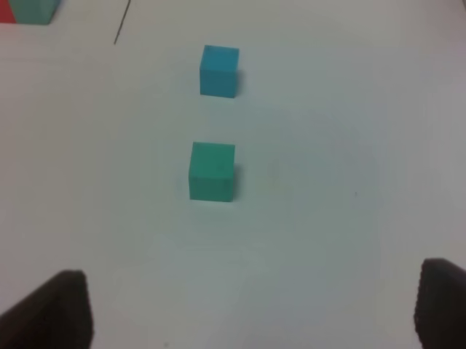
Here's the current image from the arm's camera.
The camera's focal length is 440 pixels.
If I'm facing the camera, should I look to my left or right of the green cube at pixel 28,11 to find the blue cube at pixel 219,63? Answer in JSON. Answer: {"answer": "left"}
Poking the teal-green cube at pixel 212,159 so it drifts away from the green cube at pixel 28,11: right or left side, as the camera sees it? Answer in JSON. Answer: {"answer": "left"}
If the photo were rotated 90 degrees clockwise, which would be further left: the teal-green cube at pixel 212,159 or the green cube at pixel 28,11? Answer in JSON. Answer: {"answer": "the teal-green cube"}
